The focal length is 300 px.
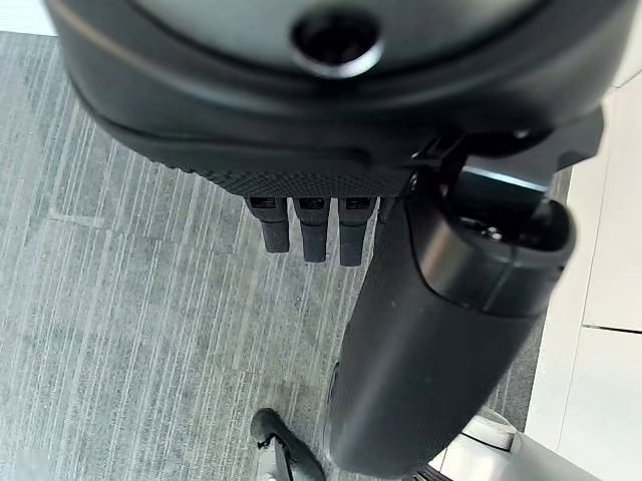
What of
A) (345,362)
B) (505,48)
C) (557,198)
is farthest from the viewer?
(557,198)

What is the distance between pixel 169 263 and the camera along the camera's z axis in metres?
0.60

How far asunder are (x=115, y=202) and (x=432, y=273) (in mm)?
736

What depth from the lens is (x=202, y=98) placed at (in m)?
0.05

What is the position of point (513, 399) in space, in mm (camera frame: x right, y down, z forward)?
(334, 277, 573)

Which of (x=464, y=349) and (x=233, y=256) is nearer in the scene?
(x=464, y=349)

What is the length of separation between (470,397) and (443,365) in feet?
0.04

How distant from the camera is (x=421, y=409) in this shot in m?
0.07

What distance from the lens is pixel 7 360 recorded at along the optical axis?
24.34 inches

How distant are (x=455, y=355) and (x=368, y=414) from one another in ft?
0.10

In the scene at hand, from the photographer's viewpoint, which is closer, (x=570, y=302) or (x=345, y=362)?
(x=345, y=362)

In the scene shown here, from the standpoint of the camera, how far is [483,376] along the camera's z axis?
68 millimetres

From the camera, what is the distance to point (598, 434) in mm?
406

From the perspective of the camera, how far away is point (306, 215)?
0.14m

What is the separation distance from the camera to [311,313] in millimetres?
590

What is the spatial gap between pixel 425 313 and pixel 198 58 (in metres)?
0.06

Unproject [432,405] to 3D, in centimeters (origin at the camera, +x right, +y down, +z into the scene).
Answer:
(2.3, 3.7, 7.4)

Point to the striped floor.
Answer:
(131, 331)
